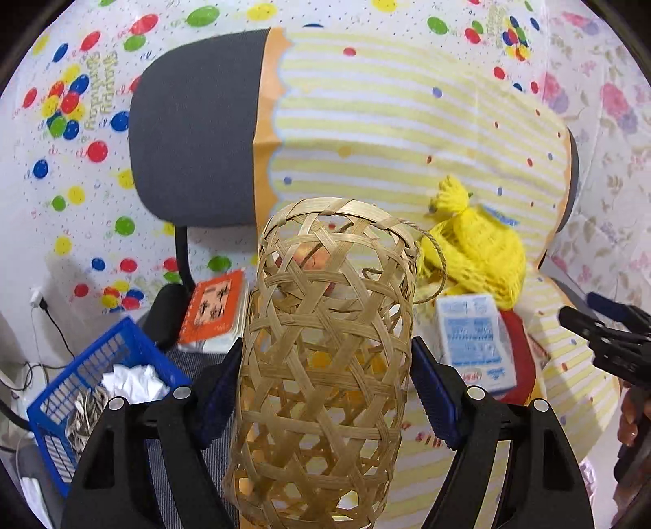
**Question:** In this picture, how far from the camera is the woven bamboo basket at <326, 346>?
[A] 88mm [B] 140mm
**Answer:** [A]

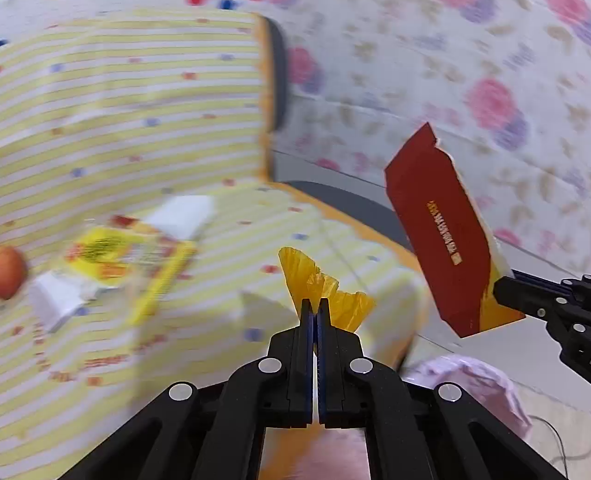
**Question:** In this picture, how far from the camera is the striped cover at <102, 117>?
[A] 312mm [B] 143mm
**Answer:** [A]

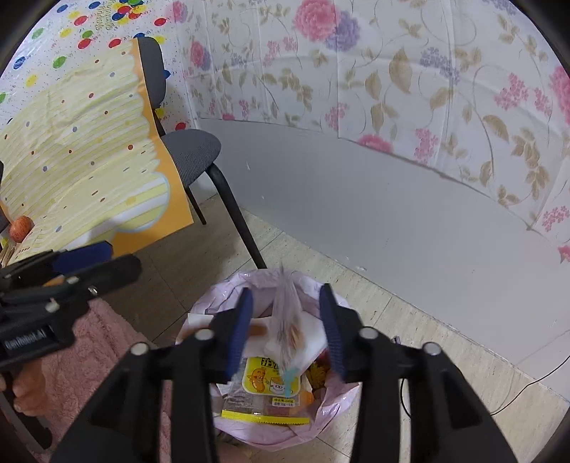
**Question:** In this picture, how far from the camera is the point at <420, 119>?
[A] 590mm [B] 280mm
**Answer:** [B]

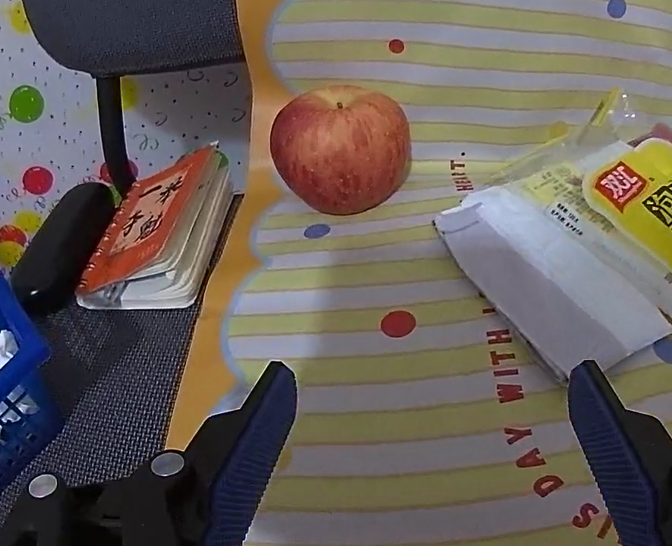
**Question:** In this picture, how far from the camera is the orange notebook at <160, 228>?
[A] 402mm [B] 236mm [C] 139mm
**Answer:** [B]

